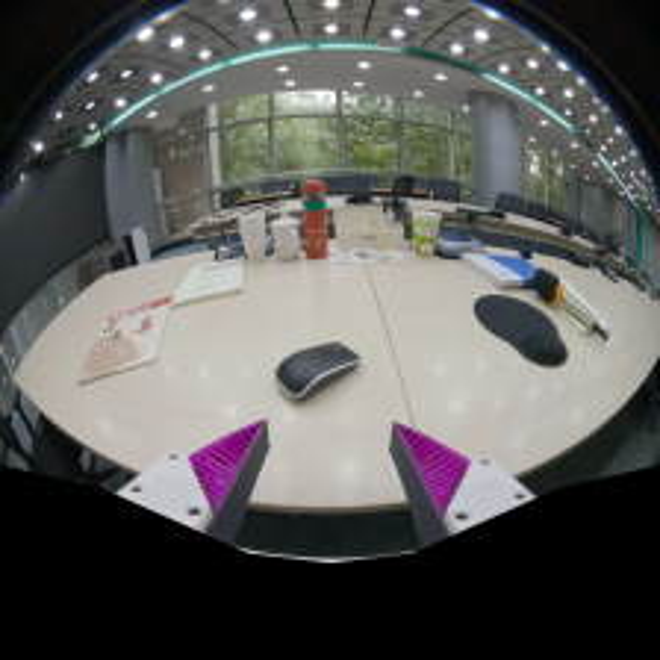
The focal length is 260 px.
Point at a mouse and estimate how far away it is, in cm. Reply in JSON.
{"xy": [304, 375], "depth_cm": 29.7}
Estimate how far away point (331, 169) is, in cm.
462.8
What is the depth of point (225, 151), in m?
4.160
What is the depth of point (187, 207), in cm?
450.8
